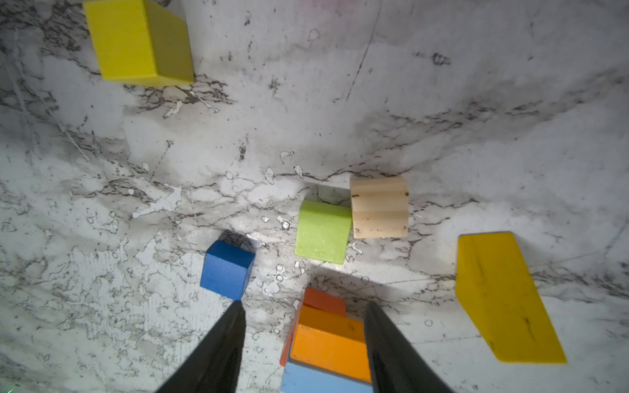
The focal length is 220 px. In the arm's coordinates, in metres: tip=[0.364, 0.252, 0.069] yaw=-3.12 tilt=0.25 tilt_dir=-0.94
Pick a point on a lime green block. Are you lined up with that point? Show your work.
Lime green block: pixel (324, 225)
Where the gripper would land: (313, 259)
Offset right in the image ~ 0.006 m
Offset up in the image ~ 0.022 m
Image right, in the arm's axes = (cos(yaw), sin(yaw)) = (cos(-3.12), sin(-3.12)) = (-1.000, -0.022)
Image up, in the arm's axes = (-sin(yaw), cos(yaw)) = (0.022, -1.000)
Move = offset right * image right + offset up * image up = 0.006 * (-1.000, -0.022) + 0.022 * (0.022, -1.000) = (-0.006, -0.022) m
Target = tip + move = (0.364, 0.252) + (-0.006, -0.022) = (0.358, 0.230) m
Length of the move = sqrt((-0.006)**2 + (-0.022)**2) = 0.023 m
Lined up (within 0.02 m)? 0.023 >= 0.02, so no
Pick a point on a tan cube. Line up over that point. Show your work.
Tan cube: pixel (378, 195)
Where the gripper would land: (313, 259)
Offset right in the image ~ 0.035 m
Offset up in the image ~ 0.040 m
Image right, in the arm's axes = (cos(yaw), sin(yaw)) = (cos(-3.12), sin(-3.12)) = (-1.000, -0.022)
Image up, in the arm's axes = (-sin(yaw), cos(yaw)) = (0.022, -1.000)
Move = offset right * image right + offset up * image up = 0.035 * (-1.000, -0.022) + 0.040 * (0.022, -1.000) = (-0.034, -0.041) m
Target = tip + move = (0.364, 0.252) + (-0.034, -0.041) = (0.330, 0.211) m
Length of the move = sqrt((-0.034)**2 + (-0.041)**2) = 0.053 m
Lined up before moving (within 0.02 m)? 0.053 >= 0.02, so no
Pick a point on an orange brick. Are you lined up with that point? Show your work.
Orange brick: pixel (328, 340)
Where the gripper would land: (313, 259)
Offset right in the image ~ 0.011 m
Offset up in the image ~ -0.043 m
Image right, in the arm's axes = (cos(yaw), sin(yaw)) = (cos(-3.12), sin(-3.12)) = (-1.000, -0.022)
Image up, in the arm's axes = (-sin(yaw), cos(yaw)) = (0.022, -1.000)
Move = offset right * image right + offset up * image up = 0.011 * (-1.000, -0.022) + (-0.043) * (0.022, -1.000) = (-0.012, 0.043) m
Target = tip + move = (0.364, 0.252) + (-0.012, 0.043) = (0.352, 0.295) m
Length of the move = sqrt((-0.012)**2 + 0.043**2) = 0.045 m
Lined up (within 0.02 m)? 0.045 >= 0.02, so no
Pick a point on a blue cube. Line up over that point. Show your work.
Blue cube: pixel (228, 264)
Where the gripper would land: (313, 259)
Offset right in the image ~ -0.055 m
Offset up in the image ~ -0.008 m
Image right, in the arm's axes = (cos(yaw), sin(yaw)) = (cos(-3.12), sin(-3.12)) = (-1.000, -0.022)
Image up, in the arm's axes = (-sin(yaw), cos(yaw)) = (0.022, -1.000)
Move = offset right * image right + offset up * image up = -0.055 * (-1.000, -0.022) + (-0.008) * (0.022, -1.000) = (0.055, 0.009) m
Target = tip + move = (0.364, 0.252) + (0.055, 0.009) = (0.419, 0.261) m
Length of the move = sqrt(0.055**2 + 0.009**2) = 0.056 m
Lined up before moving (within 0.02 m)? 0.056 >= 0.02, so no
